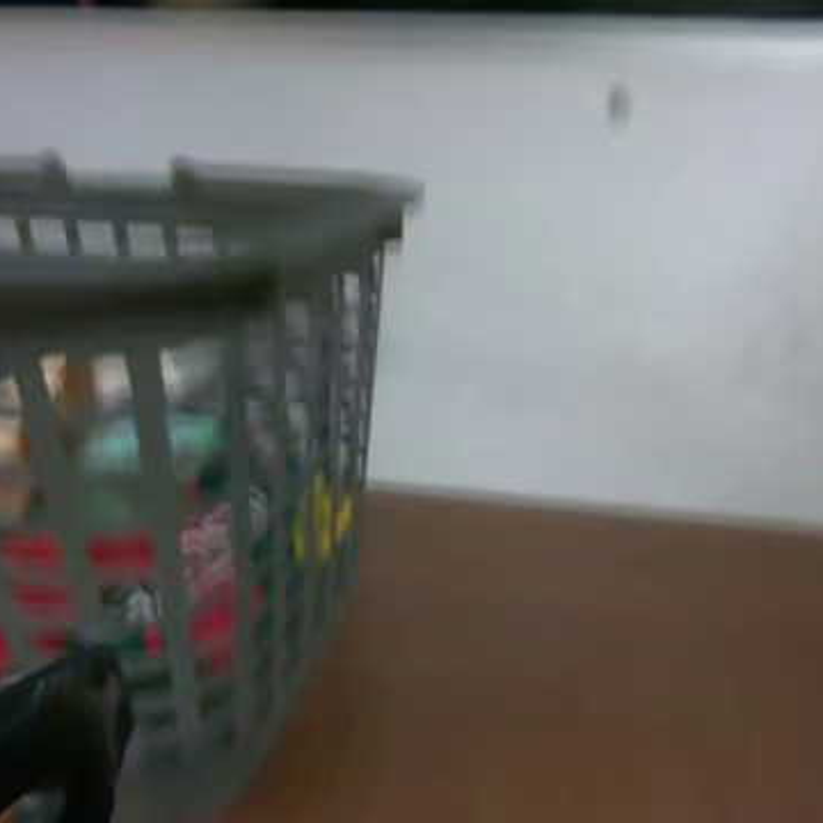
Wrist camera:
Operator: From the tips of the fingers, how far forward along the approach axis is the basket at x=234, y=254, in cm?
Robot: 17.2 cm
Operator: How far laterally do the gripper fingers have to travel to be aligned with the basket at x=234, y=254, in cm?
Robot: left 8.9 cm
